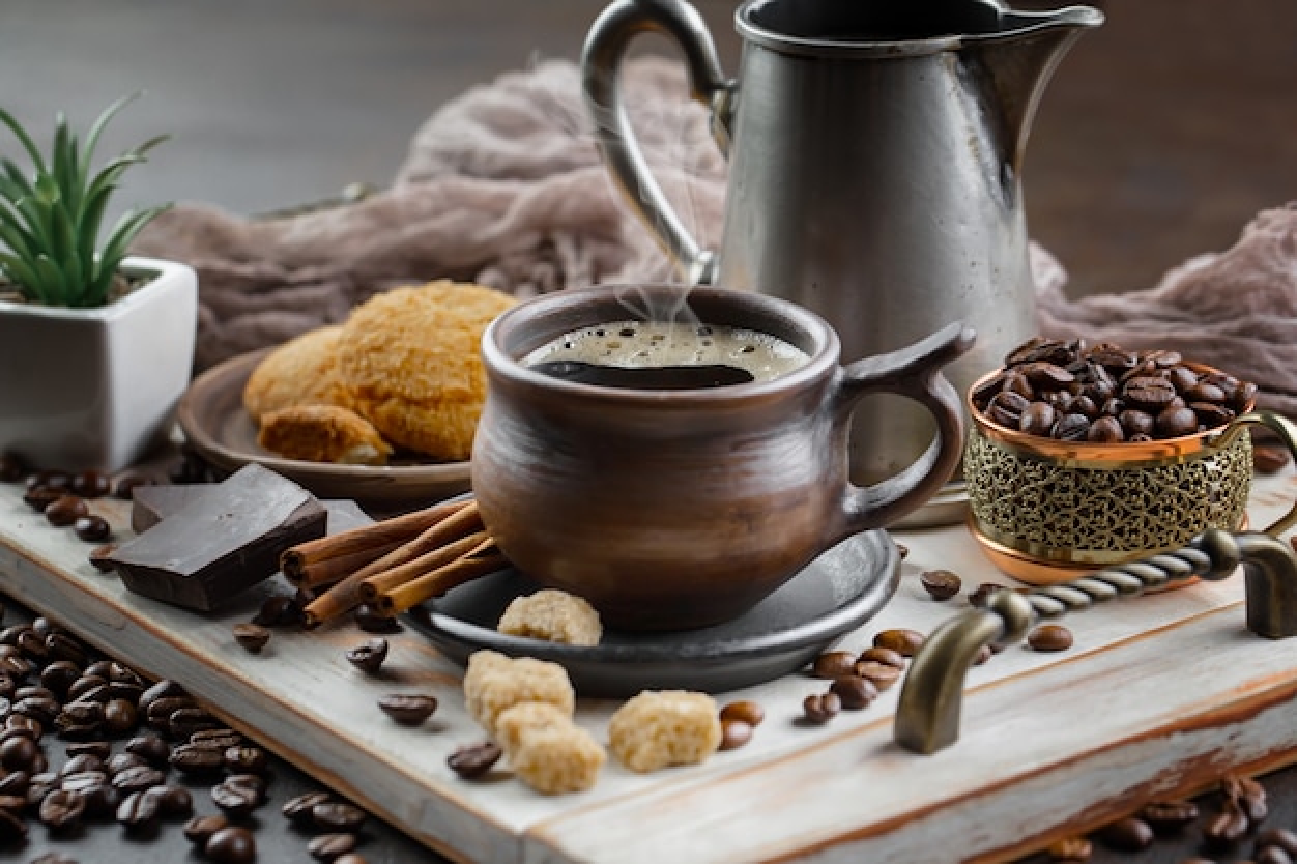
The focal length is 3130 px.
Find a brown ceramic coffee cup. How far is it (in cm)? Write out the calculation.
Location: (693, 461)
Endpoints: (473, 481), (962, 432)
Size in the image = sqrt((962 - 473)^2 + (481 - 432)^2) = 491 px
True size ≈ 12.0 cm
Depth = focal length * true size / size in the image = 3130 * 12.0 / 491 = 76.5 cm
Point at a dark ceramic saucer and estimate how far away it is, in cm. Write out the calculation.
Location: (688, 651)
Endpoints: (440, 647), (891, 593)
Size in the image = sqrt((891 - 440)^2 + (647 - 593)^2) = 454 px
True size ≈ 11.2 cm
Depth = focal length * true size / size in the image = 3130 * 11.2 / 454 = 77.2 cm
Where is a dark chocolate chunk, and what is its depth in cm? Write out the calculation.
Location: (220, 539)
Endpoints: (125, 583), (313, 496)
Size in the image = sqrt((313 - 125)^2 + (583 - 496)^2) = 207 px
True size ≈ 5.4 cm
Depth = focal length * true size / size in the image = 3130 * 5.4 / 207 = 81.7 cm
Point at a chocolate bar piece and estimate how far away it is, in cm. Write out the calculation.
Location: (189, 492)
Endpoints: (131, 500), (371, 516)
Size in the image = sqrt((371 - 131)^2 + (516 - 500)^2) = 241 px
True size ≈ 6.6 cm
Depth = focal length * true size / size in the image = 3130 * 6.6 / 241 = 85.7 cm
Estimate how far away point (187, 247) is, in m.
1.066
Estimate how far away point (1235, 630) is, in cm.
79.7
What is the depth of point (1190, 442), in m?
0.806
